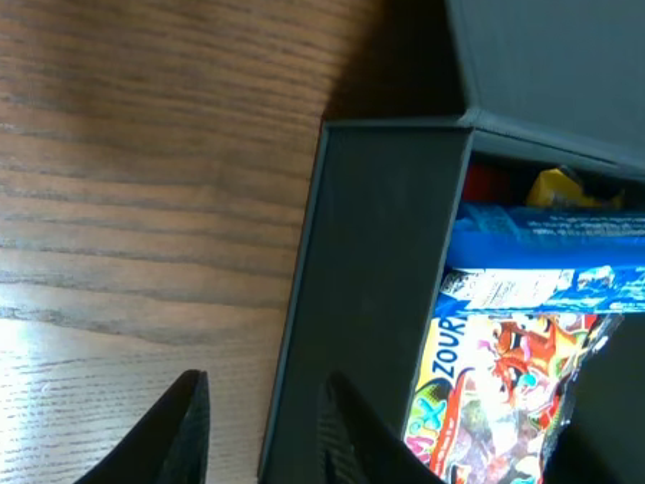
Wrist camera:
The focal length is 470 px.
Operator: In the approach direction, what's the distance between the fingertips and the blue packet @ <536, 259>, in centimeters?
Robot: Looks like 7.1 centimeters.
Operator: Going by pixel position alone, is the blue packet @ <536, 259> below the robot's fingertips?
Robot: No.
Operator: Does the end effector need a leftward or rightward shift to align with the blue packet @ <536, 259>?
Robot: The blue packet @ <536, 259>? right.
